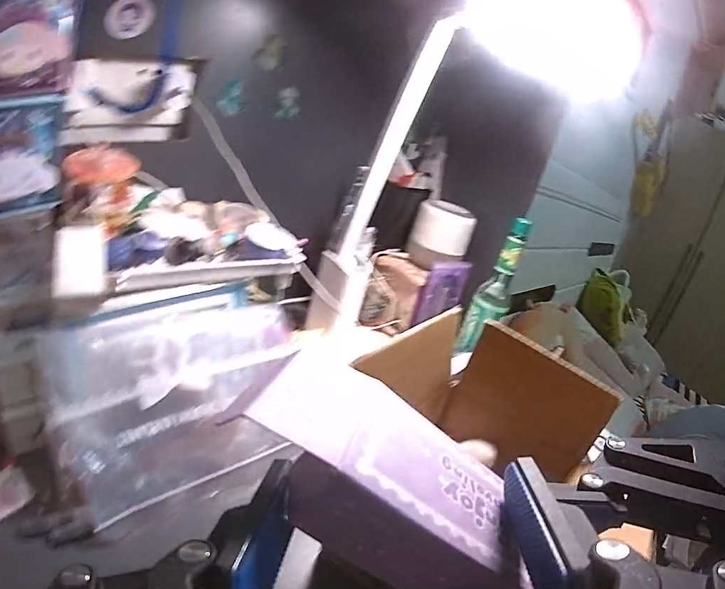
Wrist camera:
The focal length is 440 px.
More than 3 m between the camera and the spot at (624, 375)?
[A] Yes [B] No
[B]
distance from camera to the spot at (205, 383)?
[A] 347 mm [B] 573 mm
[A]
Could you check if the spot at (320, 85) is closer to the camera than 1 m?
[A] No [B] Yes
[B]
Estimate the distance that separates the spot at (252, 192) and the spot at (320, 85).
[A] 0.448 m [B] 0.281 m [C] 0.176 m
[C]
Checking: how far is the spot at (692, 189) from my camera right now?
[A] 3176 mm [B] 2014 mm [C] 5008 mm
[B]
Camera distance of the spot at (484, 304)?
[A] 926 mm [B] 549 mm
[B]
